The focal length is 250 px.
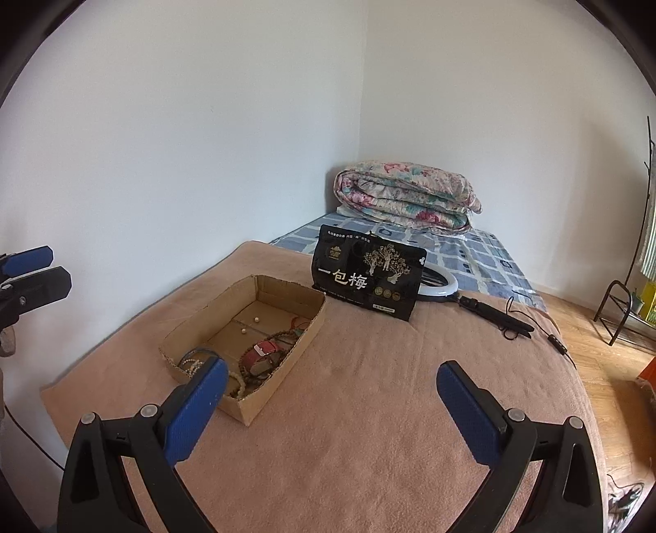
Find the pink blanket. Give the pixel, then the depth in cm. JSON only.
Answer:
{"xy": [369, 410], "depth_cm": 31.3}

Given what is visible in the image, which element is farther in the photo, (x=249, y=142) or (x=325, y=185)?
(x=325, y=185)

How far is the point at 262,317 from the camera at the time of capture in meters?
0.466

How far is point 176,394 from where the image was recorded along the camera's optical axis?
0.246ft

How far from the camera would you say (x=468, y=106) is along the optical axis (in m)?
1.125

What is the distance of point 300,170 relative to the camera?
954 millimetres

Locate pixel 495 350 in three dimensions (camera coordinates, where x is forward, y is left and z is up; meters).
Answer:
(0.426, -0.342, -0.134)

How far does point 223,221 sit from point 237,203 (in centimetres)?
7.3

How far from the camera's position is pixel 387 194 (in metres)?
1.169

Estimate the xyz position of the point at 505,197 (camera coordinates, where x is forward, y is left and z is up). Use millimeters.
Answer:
(1299, -1159, 575)

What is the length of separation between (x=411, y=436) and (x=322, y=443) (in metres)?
0.117

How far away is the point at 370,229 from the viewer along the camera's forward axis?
1.099 metres

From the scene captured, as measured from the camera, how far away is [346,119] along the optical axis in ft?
4.008

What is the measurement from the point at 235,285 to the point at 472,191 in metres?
1.133

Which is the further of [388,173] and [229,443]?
[388,173]

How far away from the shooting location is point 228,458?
231 millimetres

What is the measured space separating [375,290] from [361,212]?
2.687ft

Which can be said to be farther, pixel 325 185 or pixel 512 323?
pixel 325 185
